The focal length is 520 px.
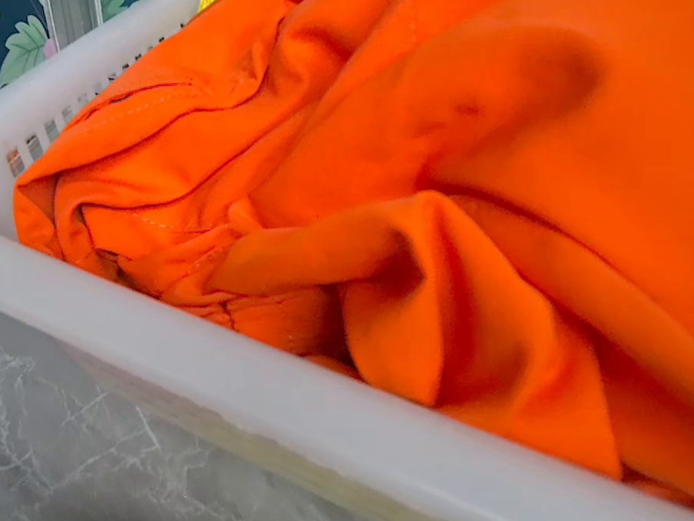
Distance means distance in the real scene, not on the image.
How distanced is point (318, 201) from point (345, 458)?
6.9 cm

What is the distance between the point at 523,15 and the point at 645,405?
0.073 meters

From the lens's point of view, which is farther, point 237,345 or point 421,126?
point 421,126

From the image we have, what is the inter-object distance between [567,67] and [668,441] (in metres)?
0.063

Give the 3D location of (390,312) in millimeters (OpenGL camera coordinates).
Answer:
(7, -10, -111)

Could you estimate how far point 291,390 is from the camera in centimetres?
9.9

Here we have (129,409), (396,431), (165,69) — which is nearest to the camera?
(396,431)

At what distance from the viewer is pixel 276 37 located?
175mm

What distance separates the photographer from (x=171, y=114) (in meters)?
0.157

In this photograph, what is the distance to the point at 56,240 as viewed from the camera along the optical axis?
14.9 centimetres

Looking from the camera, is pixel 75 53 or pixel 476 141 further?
pixel 75 53

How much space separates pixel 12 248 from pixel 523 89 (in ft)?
0.394

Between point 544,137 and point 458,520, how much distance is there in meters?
0.065

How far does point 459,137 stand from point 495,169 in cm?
1.5

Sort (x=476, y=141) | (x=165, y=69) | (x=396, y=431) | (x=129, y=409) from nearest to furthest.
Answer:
1. (x=396, y=431)
2. (x=476, y=141)
3. (x=165, y=69)
4. (x=129, y=409)

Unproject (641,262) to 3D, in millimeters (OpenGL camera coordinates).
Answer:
(47, 0, -106)

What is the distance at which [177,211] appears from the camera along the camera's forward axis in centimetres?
15.7

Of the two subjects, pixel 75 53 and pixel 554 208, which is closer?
pixel 554 208

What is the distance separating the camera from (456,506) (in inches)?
3.57

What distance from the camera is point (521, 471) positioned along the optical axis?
0.095m

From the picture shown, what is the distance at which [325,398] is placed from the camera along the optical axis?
98 millimetres

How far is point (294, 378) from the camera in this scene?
0.100 meters

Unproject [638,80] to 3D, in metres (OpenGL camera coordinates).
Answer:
(0.049, 0.030, -0.109)
